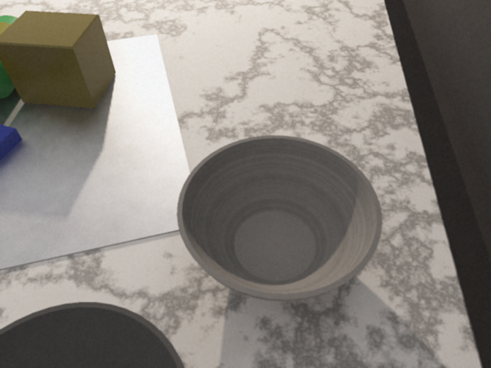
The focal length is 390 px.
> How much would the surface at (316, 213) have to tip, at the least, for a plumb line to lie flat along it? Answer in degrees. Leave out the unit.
41
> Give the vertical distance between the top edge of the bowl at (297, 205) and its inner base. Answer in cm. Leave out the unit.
4.6
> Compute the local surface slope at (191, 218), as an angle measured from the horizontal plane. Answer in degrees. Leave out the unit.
63
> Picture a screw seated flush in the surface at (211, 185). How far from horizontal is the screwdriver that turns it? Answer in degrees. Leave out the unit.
31
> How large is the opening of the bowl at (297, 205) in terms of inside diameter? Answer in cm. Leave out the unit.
11.8
